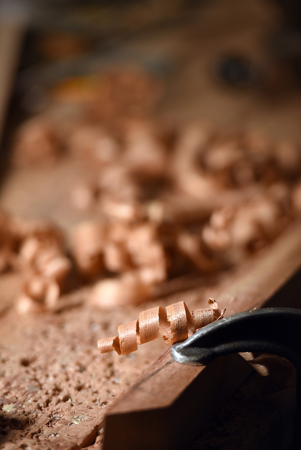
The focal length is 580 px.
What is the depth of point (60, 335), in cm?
39.6
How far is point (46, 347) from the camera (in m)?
0.380
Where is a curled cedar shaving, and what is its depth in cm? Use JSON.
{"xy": [161, 325], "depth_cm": 30.6}
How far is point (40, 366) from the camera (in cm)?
35.9
